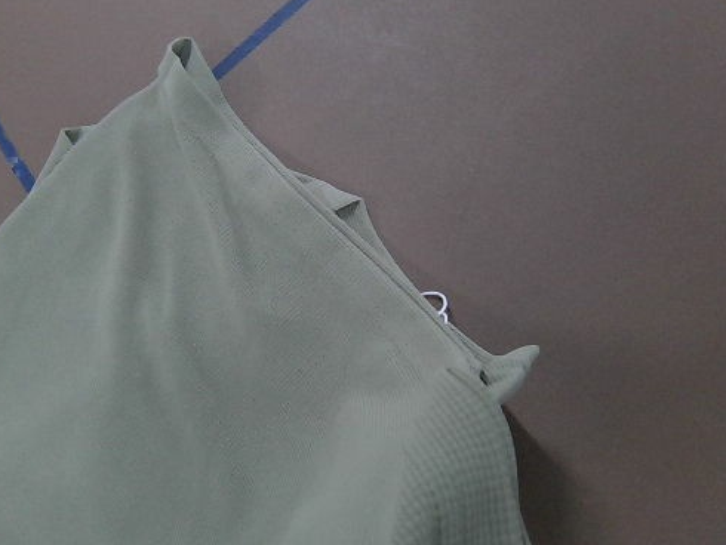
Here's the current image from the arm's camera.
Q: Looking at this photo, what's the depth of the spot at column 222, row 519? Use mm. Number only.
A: 357
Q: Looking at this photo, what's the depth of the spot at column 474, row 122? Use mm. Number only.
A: 393
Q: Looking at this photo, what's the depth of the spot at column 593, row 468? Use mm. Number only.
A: 329
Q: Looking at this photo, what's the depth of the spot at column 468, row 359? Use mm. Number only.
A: 349
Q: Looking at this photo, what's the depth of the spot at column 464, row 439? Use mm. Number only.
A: 170
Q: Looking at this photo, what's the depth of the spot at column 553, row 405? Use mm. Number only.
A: 341
